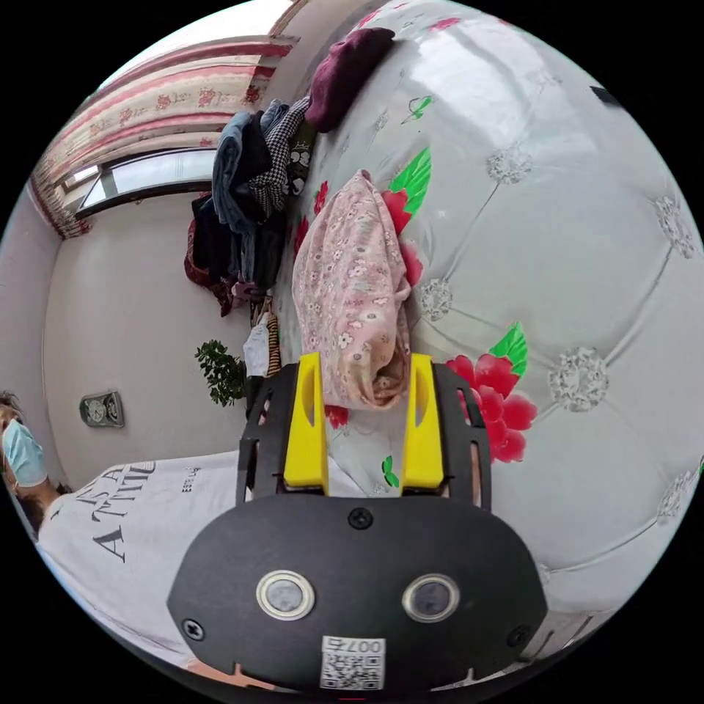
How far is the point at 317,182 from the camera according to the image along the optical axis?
0.382m

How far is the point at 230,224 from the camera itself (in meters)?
0.482

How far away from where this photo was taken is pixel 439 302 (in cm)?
14.9

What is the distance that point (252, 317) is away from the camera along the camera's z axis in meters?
1.363

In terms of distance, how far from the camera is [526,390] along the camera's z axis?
0.096m

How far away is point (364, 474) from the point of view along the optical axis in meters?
0.272

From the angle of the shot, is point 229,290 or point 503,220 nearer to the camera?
point 503,220

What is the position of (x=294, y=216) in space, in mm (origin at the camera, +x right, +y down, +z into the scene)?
(-195, -470, 569)

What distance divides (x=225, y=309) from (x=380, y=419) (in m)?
1.663

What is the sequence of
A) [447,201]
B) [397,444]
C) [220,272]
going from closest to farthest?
[447,201] → [397,444] → [220,272]

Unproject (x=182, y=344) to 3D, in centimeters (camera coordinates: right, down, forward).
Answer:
(-133.8, -11.7, 127.5)

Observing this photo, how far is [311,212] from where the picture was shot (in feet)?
1.389

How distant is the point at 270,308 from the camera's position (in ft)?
3.361

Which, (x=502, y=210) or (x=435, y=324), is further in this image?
(x=435, y=324)

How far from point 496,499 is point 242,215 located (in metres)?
0.788

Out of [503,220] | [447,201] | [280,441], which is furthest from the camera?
[447,201]

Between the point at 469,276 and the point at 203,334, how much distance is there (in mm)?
1787

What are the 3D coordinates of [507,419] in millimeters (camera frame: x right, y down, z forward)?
(99, 39, 107)

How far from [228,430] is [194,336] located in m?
0.789

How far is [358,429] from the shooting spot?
281mm

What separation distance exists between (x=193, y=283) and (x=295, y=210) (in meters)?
1.387

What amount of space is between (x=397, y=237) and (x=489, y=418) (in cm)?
17.8

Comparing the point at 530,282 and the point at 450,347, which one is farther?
the point at 450,347
